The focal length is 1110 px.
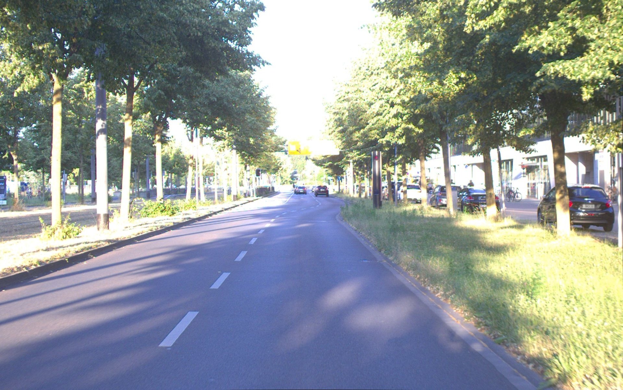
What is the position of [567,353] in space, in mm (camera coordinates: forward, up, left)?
(8476, -1228, -1969)

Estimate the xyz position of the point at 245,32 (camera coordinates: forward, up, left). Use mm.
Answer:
(35283, 4985, 2019)

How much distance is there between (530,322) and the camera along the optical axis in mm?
10470

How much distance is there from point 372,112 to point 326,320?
138 ft

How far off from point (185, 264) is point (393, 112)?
34090 millimetres

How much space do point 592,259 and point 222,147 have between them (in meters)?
57.7

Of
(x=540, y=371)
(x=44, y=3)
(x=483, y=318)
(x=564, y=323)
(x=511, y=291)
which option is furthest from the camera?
(x=44, y=3)

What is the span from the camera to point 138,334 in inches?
435

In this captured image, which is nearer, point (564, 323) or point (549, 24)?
point (564, 323)

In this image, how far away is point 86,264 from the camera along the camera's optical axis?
783 inches

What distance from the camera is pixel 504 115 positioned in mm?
28782

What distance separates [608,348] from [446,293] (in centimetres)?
644

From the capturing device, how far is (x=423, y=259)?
19452 millimetres

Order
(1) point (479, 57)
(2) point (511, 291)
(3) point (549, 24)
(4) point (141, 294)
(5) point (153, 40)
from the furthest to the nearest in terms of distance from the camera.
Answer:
(5) point (153, 40) > (1) point (479, 57) > (3) point (549, 24) > (4) point (141, 294) > (2) point (511, 291)

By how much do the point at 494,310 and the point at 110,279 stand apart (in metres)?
7.70

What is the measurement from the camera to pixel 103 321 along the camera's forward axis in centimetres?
1207

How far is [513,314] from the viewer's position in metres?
10.7

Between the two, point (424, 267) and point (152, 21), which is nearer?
point (424, 267)

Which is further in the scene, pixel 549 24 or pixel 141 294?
pixel 549 24

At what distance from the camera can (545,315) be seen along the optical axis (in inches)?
425

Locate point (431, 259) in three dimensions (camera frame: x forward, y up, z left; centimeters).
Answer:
(1951, -120, -214)

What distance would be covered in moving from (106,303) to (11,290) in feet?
7.11

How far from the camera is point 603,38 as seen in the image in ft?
46.8
